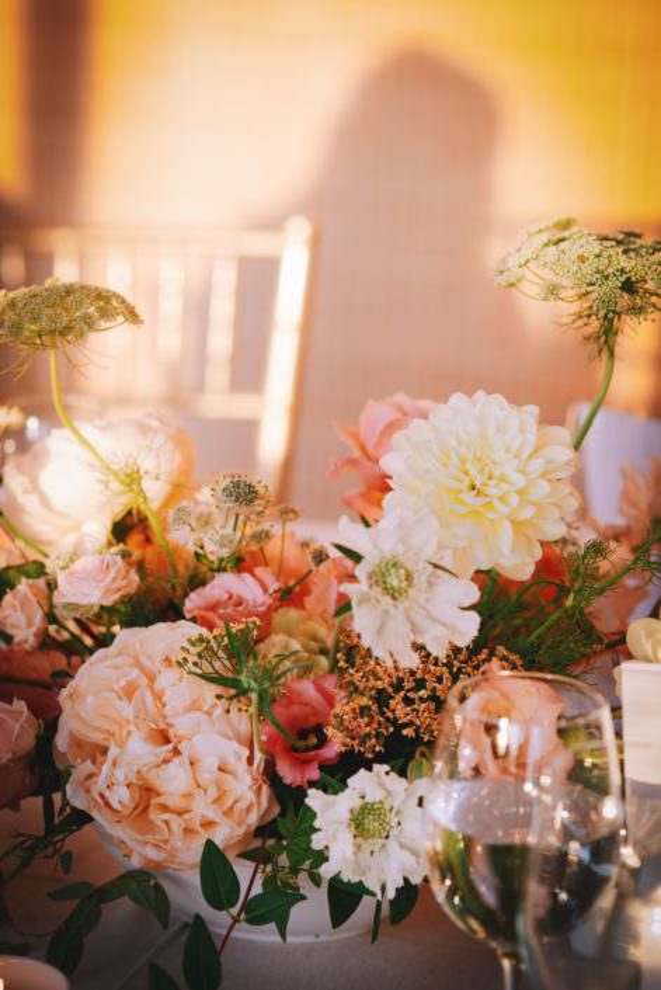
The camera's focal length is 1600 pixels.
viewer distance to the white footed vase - 0.802 m
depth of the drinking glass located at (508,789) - 0.668 m
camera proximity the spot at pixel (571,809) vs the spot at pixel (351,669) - The spot at pixel (571,809)
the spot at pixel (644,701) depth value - 0.730 m
